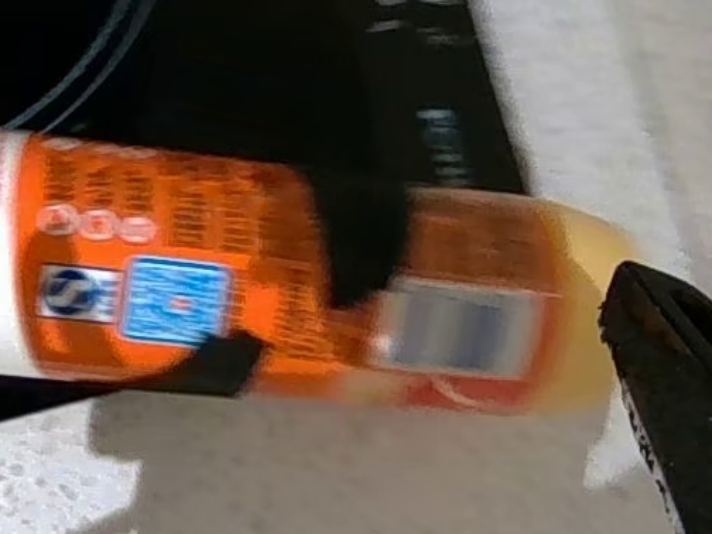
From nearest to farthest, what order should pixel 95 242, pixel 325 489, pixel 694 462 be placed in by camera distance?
1. pixel 694 462
2. pixel 95 242
3. pixel 325 489

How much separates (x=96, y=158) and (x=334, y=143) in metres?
0.092

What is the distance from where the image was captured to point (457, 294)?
0.655 ft

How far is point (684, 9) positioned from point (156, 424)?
216mm

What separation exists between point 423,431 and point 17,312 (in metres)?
0.132

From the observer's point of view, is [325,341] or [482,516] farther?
[482,516]

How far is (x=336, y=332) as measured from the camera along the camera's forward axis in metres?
0.193

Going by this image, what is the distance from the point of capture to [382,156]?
268mm

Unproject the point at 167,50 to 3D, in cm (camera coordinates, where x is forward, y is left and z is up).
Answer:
(24.5, 5.1, 5.8)

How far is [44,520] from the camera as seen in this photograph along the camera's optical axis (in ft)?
0.708

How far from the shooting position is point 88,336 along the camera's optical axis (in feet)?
0.584

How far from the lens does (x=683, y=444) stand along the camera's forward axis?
103 mm

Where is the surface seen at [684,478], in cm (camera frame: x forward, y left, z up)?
(10.3, -3.4, -2.2)

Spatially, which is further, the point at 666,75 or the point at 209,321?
the point at 666,75

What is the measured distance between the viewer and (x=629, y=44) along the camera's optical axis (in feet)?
1.030

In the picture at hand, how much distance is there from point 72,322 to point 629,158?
0.197 metres

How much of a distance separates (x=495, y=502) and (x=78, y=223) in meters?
0.156

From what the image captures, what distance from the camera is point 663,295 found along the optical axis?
11.3cm

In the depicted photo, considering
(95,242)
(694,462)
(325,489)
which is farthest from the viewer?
(325,489)

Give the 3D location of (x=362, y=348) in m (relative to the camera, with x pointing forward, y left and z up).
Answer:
(0.196, 0.000, -0.017)

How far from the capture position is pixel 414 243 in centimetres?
20.0

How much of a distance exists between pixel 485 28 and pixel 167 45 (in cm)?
9.9

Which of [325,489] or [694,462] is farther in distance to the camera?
[325,489]
